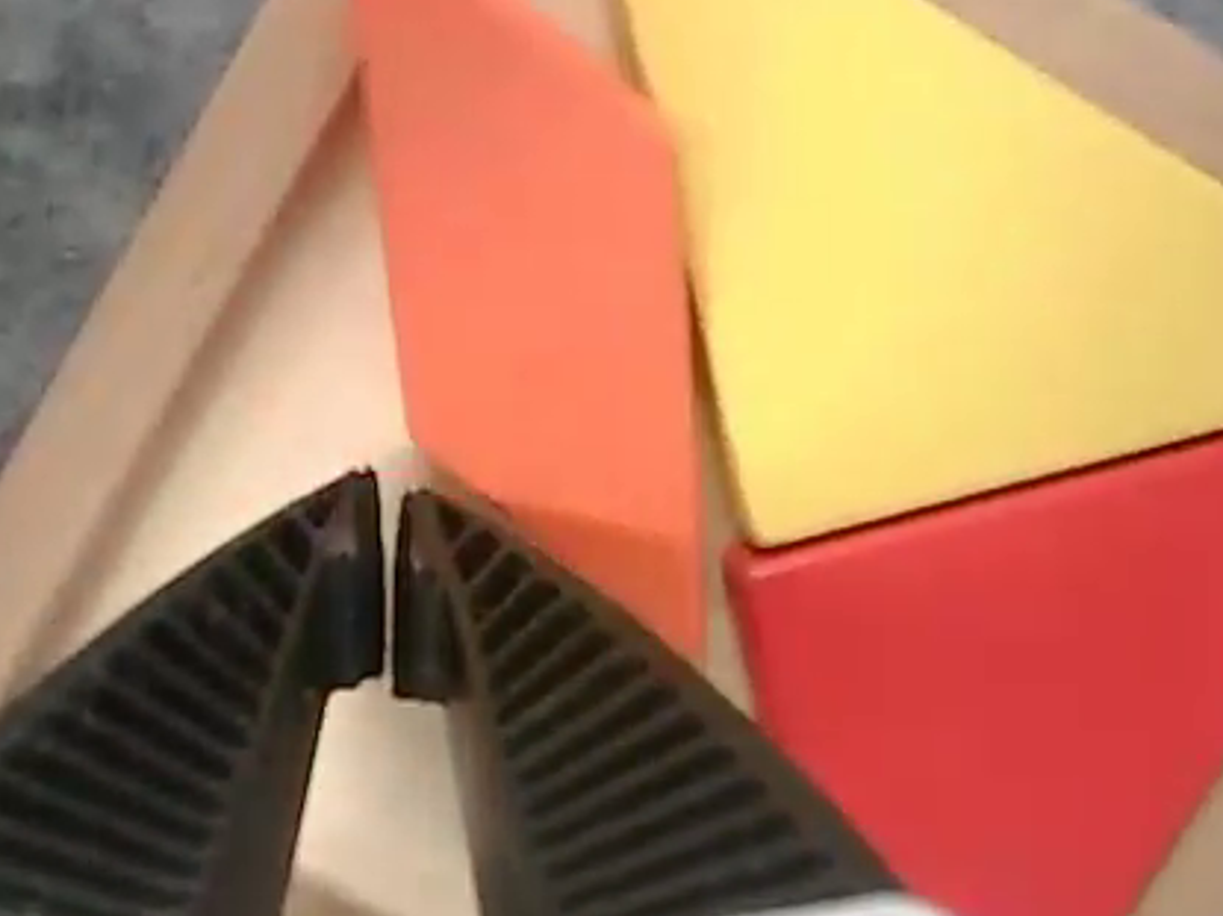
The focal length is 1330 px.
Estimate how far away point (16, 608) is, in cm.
11.9
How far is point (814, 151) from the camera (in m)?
0.118
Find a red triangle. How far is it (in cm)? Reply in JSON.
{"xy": [1056, 664], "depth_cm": 12.0}
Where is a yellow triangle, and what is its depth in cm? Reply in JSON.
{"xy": [938, 251], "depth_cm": 11.8}
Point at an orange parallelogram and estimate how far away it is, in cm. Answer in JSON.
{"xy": [526, 310], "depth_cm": 11.5}
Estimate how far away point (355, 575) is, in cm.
11.0
